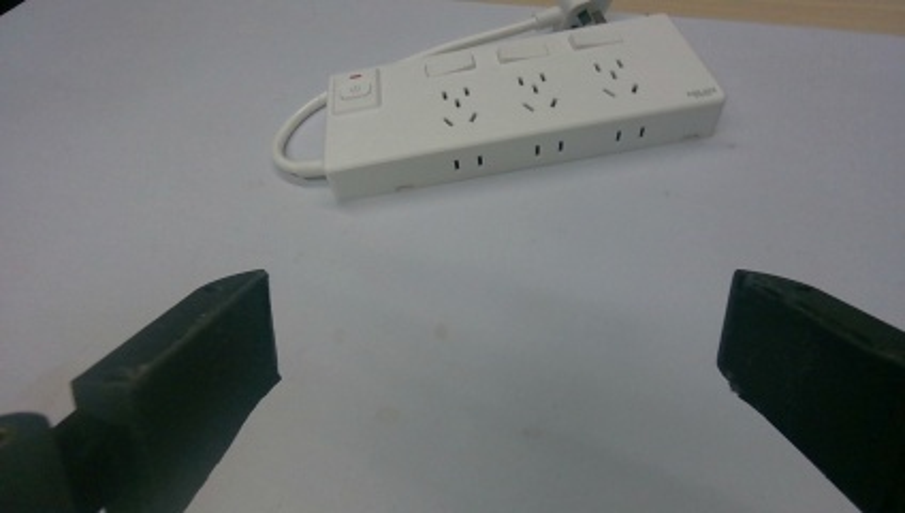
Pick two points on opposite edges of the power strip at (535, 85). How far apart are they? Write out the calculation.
Actual size ≈ 25.2 cm
Endpoints: (277, 132), (695, 57)
Apparent size = √((695 - 277)² + (132 - 57)²) = 425 px
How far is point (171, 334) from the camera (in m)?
0.07
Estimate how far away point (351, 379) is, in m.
0.20
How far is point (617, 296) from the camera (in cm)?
20.7
